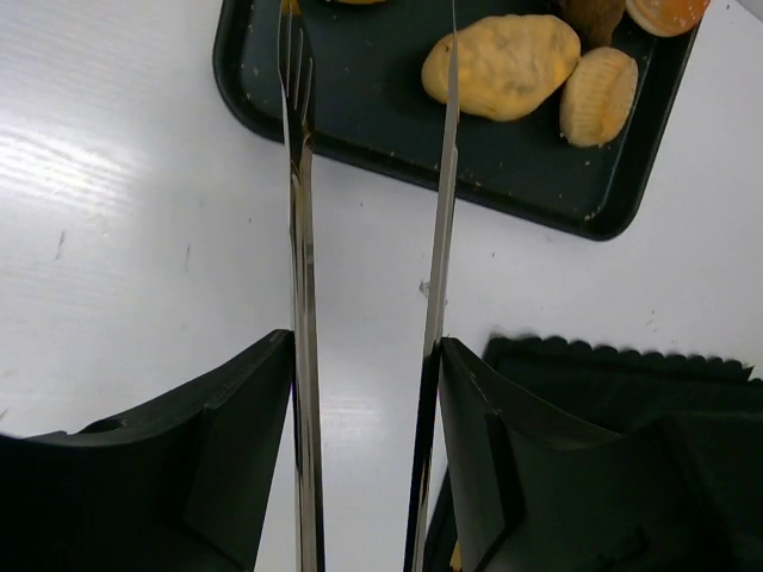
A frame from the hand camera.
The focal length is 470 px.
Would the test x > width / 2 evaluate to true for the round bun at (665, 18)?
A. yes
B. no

A

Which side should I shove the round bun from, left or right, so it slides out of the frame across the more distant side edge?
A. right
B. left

A

